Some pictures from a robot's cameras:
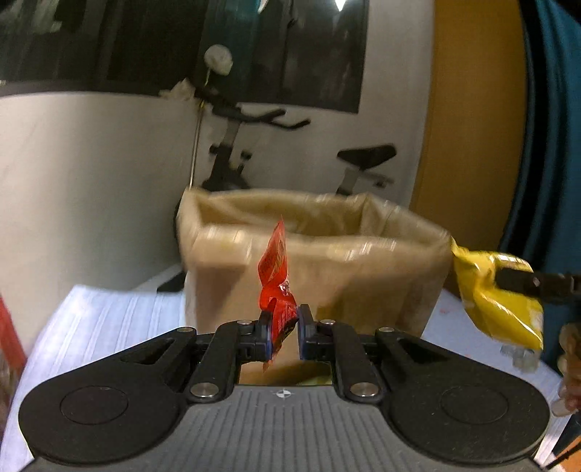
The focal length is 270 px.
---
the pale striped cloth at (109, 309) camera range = 16 inches.
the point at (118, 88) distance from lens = 38 inches.
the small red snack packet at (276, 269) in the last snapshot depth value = 5 inches.
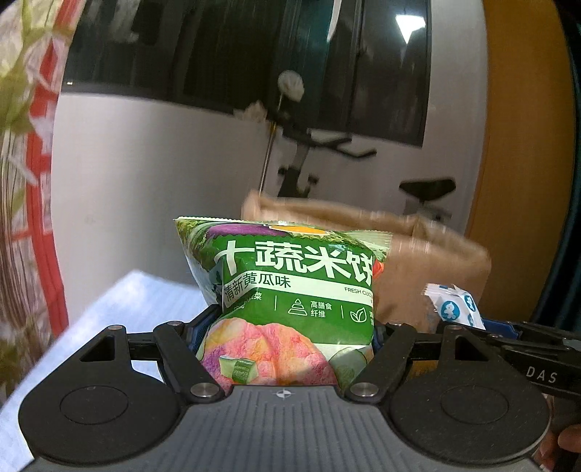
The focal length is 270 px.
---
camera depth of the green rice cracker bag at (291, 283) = 4 inches.
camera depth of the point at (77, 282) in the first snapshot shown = 35 inches.
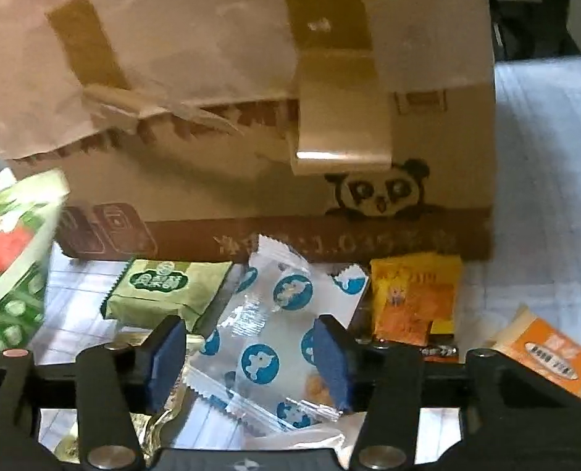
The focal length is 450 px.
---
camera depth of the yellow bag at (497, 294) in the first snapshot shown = 6 inches.
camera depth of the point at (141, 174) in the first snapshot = 46 inches.
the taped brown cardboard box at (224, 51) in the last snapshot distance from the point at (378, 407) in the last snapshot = 6 inches.
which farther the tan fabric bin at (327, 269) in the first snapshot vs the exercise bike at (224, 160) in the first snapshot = The exercise bike.
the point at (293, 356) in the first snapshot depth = 10 inches.
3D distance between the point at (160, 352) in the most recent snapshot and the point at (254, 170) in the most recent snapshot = 5 inches.
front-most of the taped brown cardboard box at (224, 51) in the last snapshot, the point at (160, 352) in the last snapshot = The point at (160, 352) in the last snapshot.
